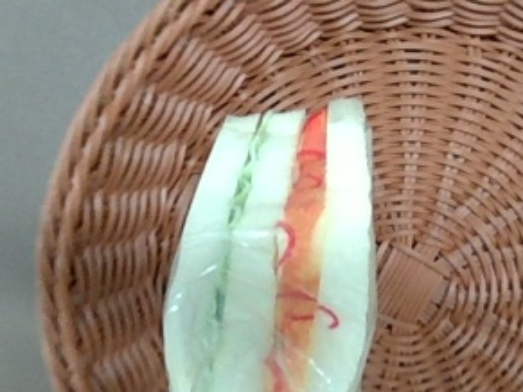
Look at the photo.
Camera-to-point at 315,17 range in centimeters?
Maybe 28.6 cm.
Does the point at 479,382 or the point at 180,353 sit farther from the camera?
That's the point at 479,382.
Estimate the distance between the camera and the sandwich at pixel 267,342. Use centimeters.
Around 15.6 cm.
